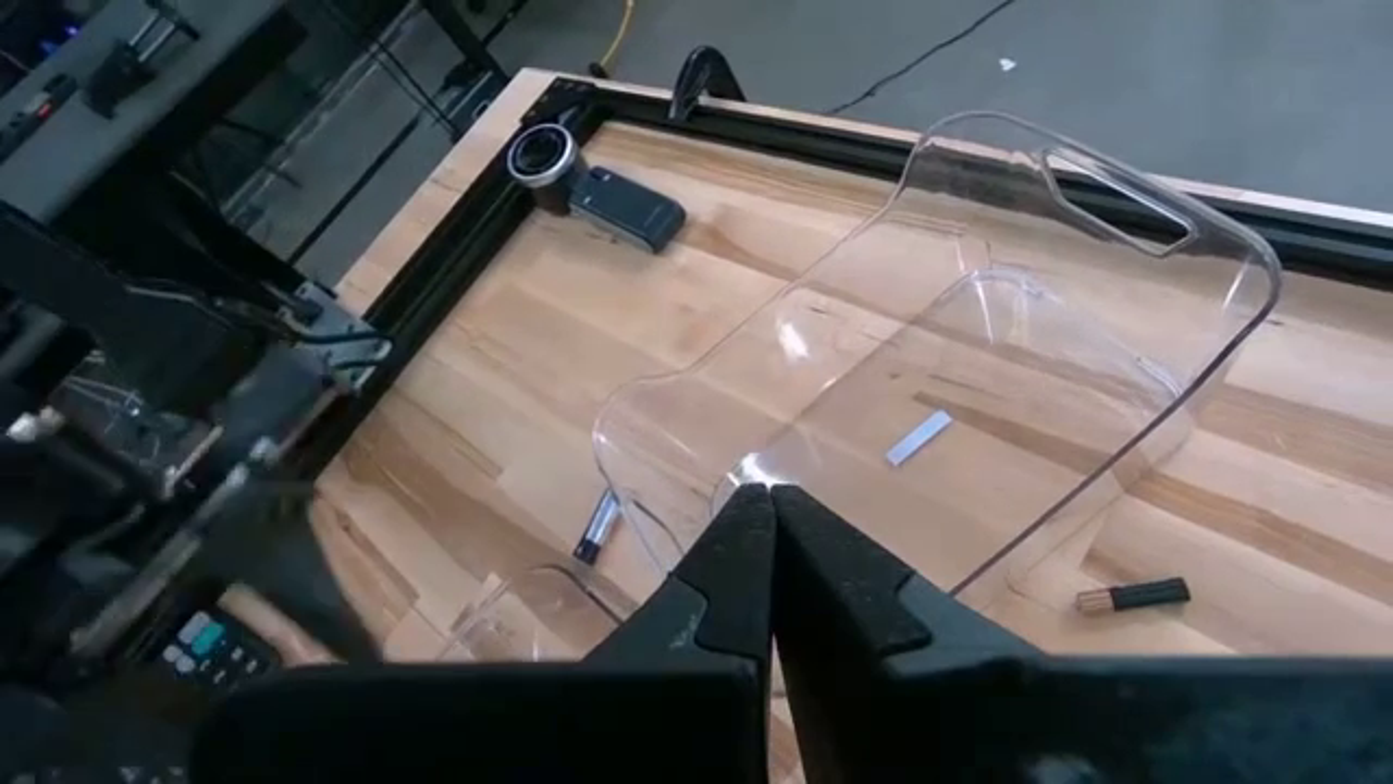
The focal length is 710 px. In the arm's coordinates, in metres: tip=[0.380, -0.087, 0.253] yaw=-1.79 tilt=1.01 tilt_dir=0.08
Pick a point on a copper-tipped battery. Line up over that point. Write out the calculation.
Copper-tipped battery: at (1167, 591)
Spot straight below the gripper: (994, 732)
Offset right in the picture ≈ 0.083 m
Offset up in the picture ≈ 0.049 m
Picture right, in the arm's axes = (cos(yaw), sin(yaw)) = (cos(-1.79), sin(-1.79)) = (-0.217, -0.976)
Picture up, in the arm's axes = (-sin(yaw), cos(yaw)) = (0.976, -0.217)
Move = offset right · picture right + offset up · picture up = 0.083 · (-0.217, -0.976) + 0.049 · (0.976, -0.217) = (0.030, -0.092) m
Target = tip + move = (0.380, -0.087) + (0.030, -0.092) = (0.410, -0.179) m
Distance to move = √(0.030² + (-0.092)²) = 0.097 m
Lined up before moving (within 0.02 m)? 0.097 ≥ 0.02, so no
